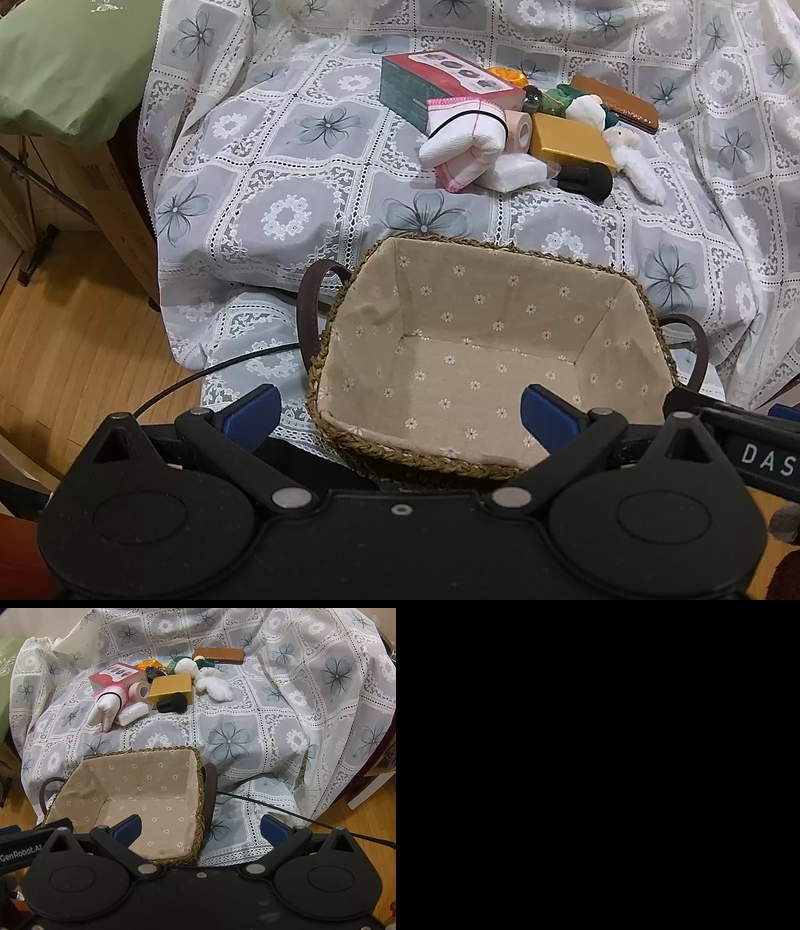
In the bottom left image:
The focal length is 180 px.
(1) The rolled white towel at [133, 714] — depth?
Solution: The rolled white towel at [133, 714] sits about 0.313 m away.
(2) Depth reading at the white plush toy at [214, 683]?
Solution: Close to 0.354 m.
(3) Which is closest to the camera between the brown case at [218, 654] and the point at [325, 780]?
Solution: The point at [325, 780], I think.
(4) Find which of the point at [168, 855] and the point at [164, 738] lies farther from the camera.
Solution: The farther one is the point at [164, 738].
